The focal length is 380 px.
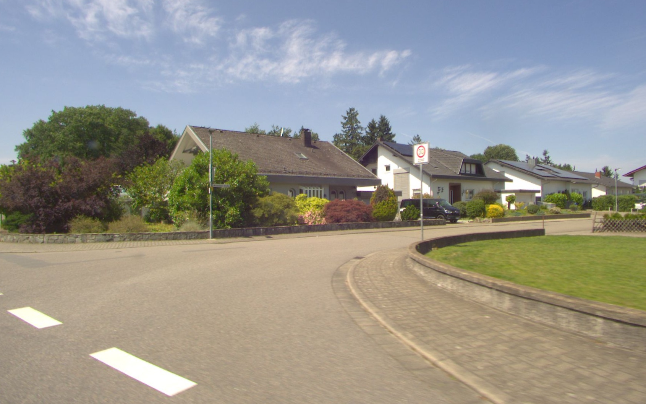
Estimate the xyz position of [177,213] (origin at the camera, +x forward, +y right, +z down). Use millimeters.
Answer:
(20693, -8003, 597)

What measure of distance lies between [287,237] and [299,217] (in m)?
4.04

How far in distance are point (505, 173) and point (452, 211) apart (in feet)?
95.3

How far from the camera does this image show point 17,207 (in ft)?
66.6

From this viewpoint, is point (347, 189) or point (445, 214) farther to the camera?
point (347, 189)

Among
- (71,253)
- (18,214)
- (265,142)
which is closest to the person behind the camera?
(71,253)

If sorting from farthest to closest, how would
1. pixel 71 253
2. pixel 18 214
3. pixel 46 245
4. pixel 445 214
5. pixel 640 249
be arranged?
1. pixel 445 214
2. pixel 18 214
3. pixel 46 245
4. pixel 71 253
5. pixel 640 249

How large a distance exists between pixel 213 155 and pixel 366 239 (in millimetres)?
10321

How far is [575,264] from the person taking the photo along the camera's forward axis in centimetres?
866

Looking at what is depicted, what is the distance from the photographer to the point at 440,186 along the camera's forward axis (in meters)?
38.6

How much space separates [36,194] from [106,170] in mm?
3568

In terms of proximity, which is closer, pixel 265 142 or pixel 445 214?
pixel 445 214

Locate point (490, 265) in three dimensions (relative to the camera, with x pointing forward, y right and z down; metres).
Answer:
(8.73, 3.90, 1.42)

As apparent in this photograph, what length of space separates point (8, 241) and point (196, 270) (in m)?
15.3

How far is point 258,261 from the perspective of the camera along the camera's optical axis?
406 inches

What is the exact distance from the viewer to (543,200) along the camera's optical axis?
49.2 meters

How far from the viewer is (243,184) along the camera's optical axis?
2066 cm

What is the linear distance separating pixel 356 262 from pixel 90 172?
664 inches

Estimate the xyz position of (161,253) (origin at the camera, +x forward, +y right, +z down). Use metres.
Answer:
(12.02, -5.16, 1.58)

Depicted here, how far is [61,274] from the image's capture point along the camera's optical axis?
847 centimetres

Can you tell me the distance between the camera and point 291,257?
37.1 feet

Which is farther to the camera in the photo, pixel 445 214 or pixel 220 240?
pixel 445 214

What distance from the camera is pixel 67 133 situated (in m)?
79.6
